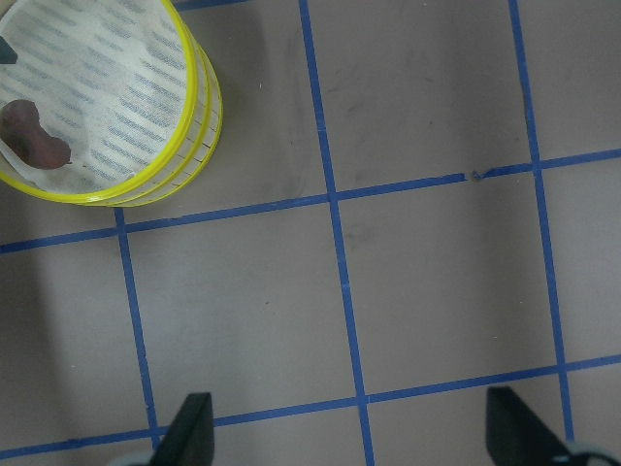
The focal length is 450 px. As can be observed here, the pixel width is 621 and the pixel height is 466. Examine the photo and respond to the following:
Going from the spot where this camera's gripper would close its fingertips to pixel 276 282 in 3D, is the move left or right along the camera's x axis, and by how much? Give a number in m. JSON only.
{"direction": "left", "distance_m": 0.057}

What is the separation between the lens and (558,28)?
0.508 meters

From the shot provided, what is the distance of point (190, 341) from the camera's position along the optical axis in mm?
518

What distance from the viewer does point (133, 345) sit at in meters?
0.517

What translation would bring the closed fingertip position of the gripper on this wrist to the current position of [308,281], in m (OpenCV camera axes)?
(-0.020, -0.001, 0.357)

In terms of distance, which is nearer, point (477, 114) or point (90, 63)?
point (90, 63)

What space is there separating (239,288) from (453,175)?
10.97 inches

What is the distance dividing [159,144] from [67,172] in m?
0.092

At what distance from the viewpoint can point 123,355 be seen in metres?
0.517

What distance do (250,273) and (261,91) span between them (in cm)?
20.7

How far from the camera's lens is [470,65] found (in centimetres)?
50.9

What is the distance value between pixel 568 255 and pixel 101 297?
0.541m

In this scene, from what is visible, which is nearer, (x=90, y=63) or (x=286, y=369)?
(x=90, y=63)

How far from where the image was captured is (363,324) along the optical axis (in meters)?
0.520

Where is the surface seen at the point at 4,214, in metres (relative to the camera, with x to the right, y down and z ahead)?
(-0.356, -0.018, 0.508)

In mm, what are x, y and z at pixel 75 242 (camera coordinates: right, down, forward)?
(-275, 14, 511)

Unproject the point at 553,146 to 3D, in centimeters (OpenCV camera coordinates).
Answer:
(27.2, -9.6, 51.4)

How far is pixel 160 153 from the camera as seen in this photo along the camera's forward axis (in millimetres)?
389

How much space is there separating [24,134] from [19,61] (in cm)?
7.9

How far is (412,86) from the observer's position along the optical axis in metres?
0.509

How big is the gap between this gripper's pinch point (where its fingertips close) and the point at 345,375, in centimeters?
37.9

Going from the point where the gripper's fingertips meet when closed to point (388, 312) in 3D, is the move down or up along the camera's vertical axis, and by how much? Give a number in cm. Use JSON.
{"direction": "down", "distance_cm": 3.5}

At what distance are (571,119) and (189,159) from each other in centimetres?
42.7

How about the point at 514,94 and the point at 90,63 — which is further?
the point at 514,94

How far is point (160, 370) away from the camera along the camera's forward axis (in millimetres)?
519
